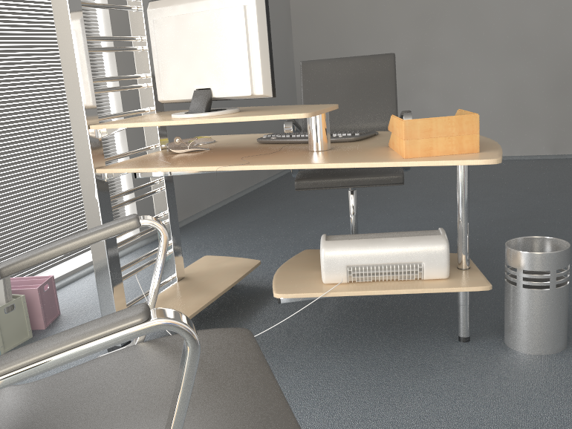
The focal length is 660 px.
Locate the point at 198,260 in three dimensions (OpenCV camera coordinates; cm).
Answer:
(-43, 23, 324)

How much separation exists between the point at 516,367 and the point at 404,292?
0.45 m

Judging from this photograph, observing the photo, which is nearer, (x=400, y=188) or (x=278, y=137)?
(x=278, y=137)

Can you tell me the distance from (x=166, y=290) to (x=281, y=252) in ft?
3.49

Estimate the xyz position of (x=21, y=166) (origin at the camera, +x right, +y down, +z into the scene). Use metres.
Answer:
(-1.34, -0.24, 3.30)

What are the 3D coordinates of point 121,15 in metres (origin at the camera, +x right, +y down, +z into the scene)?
(-0.99, -1.20, 3.99)

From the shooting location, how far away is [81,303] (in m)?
3.17

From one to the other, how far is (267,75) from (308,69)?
123 centimetres

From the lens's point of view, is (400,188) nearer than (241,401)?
No

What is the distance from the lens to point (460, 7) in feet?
20.0

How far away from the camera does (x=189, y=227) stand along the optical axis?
4566 millimetres

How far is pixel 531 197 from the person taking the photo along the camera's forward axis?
4627 millimetres

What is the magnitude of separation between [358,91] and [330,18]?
11.2 feet

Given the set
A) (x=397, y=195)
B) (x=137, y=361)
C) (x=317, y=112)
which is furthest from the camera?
(x=397, y=195)

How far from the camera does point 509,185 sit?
5076mm

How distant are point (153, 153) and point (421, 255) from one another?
46.6 inches

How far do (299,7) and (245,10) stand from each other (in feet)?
15.2

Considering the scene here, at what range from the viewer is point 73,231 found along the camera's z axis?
3.67 m

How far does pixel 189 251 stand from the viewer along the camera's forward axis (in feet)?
12.9

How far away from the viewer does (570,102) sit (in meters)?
5.97

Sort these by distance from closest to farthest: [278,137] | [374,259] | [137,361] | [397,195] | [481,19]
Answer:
[137,361], [374,259], [278,137], [397,195], [481,19]

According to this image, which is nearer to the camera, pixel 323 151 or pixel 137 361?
pixel 137 361

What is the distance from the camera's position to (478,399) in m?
2.01
